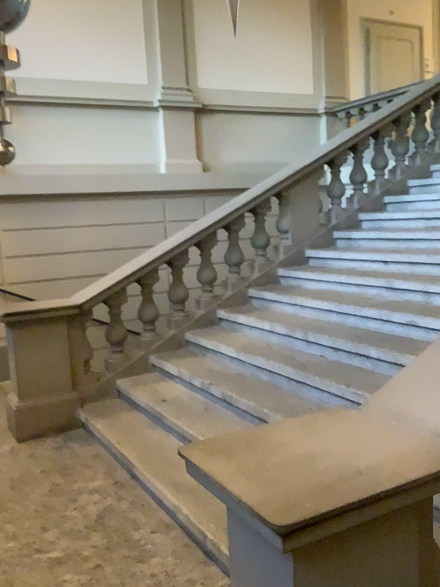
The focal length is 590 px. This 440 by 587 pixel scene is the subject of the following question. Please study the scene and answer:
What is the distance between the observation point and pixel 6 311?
4.41 meters

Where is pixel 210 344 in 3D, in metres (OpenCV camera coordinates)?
(-0.07, 0.41, 4.70)

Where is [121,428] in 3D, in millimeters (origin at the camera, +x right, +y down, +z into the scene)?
(-673, 926, 4084)

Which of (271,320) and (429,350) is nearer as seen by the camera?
(429,350)

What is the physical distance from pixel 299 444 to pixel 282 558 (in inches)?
10.9

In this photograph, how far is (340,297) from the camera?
4.41 meters

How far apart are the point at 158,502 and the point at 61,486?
712 mm

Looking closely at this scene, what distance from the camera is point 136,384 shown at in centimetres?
474

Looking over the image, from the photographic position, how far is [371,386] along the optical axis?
11.0 feet

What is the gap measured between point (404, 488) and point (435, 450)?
16 cm

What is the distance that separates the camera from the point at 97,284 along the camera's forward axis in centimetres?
470

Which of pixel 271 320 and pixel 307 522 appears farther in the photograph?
pixel 271 320

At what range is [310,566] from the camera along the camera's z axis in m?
1.37

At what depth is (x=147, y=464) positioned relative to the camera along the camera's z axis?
3.51 m

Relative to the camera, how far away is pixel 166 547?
286 centimetres

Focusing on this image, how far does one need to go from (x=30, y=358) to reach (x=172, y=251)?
140 cm

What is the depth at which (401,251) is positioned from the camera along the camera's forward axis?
4.71m

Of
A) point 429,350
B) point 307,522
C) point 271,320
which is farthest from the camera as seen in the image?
point 271,320

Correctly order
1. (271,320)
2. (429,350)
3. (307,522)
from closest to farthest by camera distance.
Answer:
1. (307,522)
2. (429,350)
3. (271,320)

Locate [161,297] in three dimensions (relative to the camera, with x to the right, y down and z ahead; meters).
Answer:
(-0.50, 0.04, 4.97)

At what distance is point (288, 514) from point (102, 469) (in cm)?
276

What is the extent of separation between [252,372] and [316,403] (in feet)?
2.25
